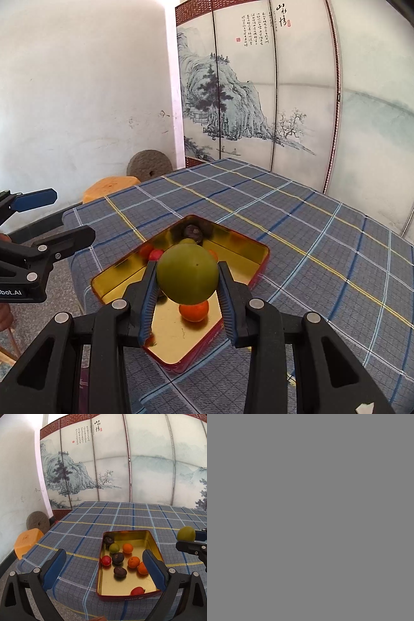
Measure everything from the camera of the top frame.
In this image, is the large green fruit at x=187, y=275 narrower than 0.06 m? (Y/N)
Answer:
Y.
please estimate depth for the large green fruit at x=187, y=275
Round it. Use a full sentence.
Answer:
Relative to the camera, the large green fruit at x=187, y=275 sits at a depth of 10 cm.
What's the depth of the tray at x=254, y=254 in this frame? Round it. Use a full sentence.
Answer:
The distance between the lens and the tray at x=254, y=254 is 33 cm.
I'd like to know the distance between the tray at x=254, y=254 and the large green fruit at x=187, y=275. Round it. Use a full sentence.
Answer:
The real-world distance between the tray at x=254, y=254 and the large green fruit at x=187, y=275 is approximately 26 cm.
